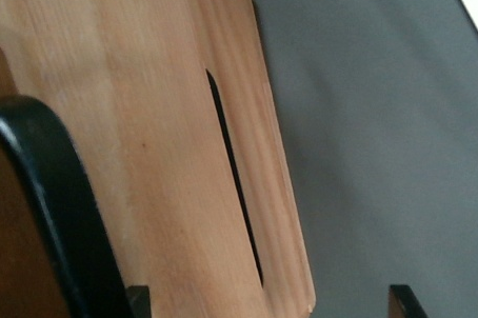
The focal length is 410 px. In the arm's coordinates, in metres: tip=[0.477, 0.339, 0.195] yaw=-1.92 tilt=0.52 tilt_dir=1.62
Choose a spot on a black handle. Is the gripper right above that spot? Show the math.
Black handle: at (54, 205)
Going straight down, the gripper lands at: (264, 292)
Gap right in the picture ≈ -0.017 m
Gap up in the picture ≈ 0.060 m
Picture right, in the arm's axes = (cos(yaw), sin(yaw)) = (cos(-1.92), sin(-1.92)) = (-0.342, -0.940)
Picture up, in the arm's axes = (-sin(yaw), cos(yaw)) = (0.940, -0.342)
Move = gap right × picture right + gap up × picture up = -0.017 × (-0.342, -0.940) + 0.060 × (0.940, -0.342) = (0.062, -0.005) m
New position = tip + move = (0.477, 0.339) + (0.062, -0.005) = (0.539, 0.334) m
Length of the move = √(0.062² + (-0.005)²) = 0.062 m
Lined up (within 0.02 m)? 0.062 ≥ 0.02, so no
